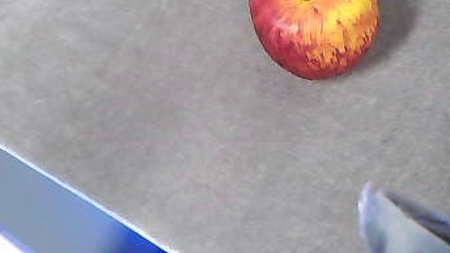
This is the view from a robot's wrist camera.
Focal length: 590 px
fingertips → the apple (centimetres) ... 20.8
